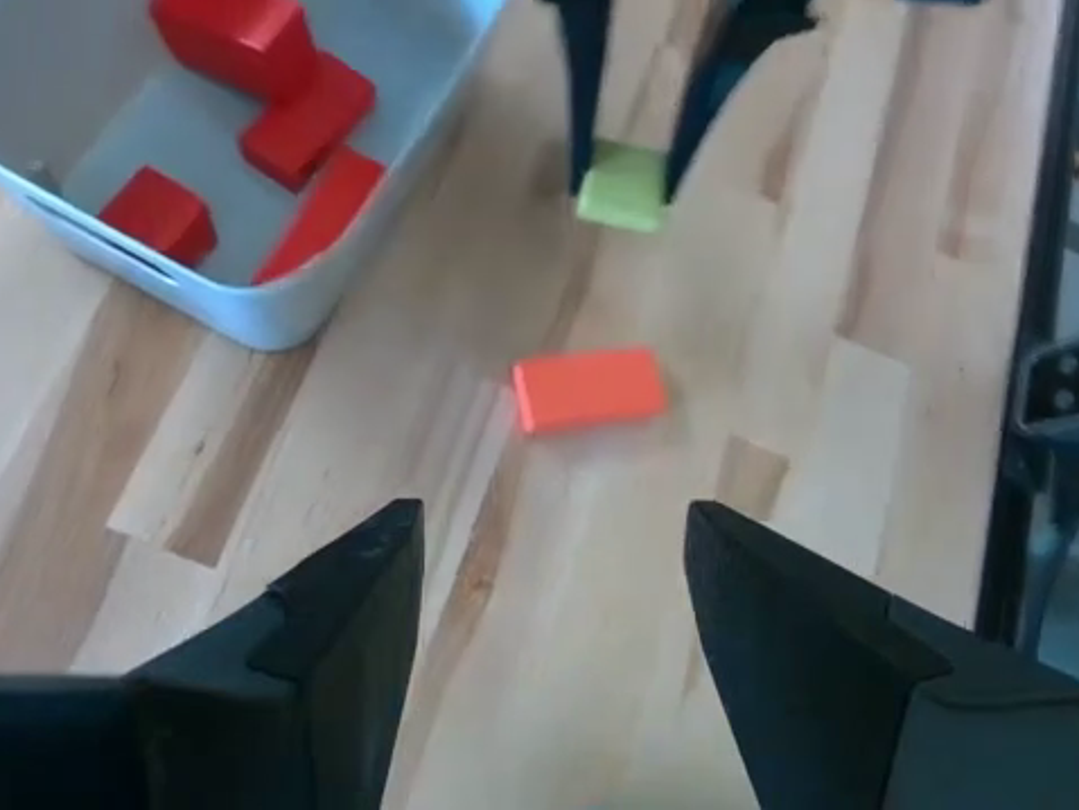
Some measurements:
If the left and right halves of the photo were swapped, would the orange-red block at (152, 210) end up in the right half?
Yes.

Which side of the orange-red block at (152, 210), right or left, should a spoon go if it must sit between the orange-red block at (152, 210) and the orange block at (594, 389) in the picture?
Right.

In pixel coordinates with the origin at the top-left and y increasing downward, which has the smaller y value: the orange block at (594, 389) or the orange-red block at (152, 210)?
The orange-red block.

